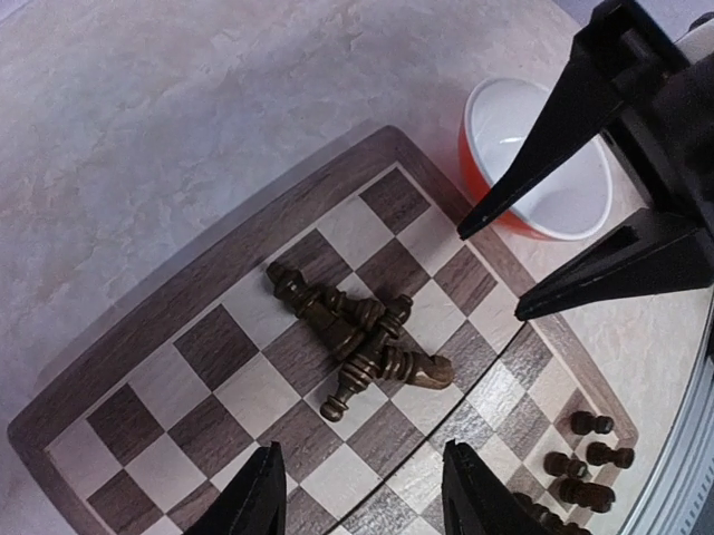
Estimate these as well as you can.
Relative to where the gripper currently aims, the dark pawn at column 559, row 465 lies 11.7 cm right and 10.0 cm down.
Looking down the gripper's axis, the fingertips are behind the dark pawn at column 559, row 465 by 5.7 cm.
